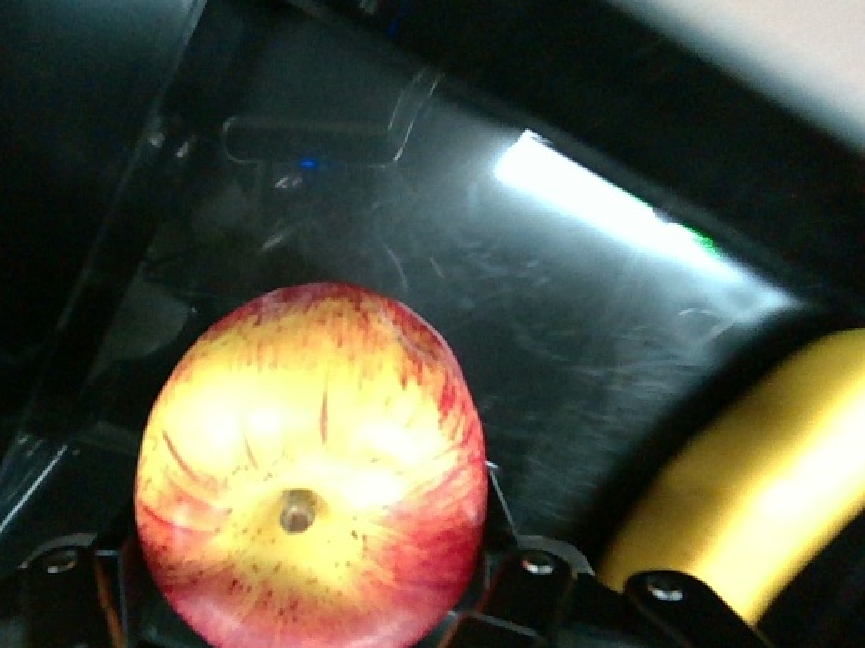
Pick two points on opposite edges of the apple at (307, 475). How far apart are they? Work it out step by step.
Real size: about 6.5 cm
Opposite edges: (137, 475), (485, 475)
Size in the image = 485 - 137 = 348 px
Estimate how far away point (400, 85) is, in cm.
19.3
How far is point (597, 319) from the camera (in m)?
0.211
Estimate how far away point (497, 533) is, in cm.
12.6
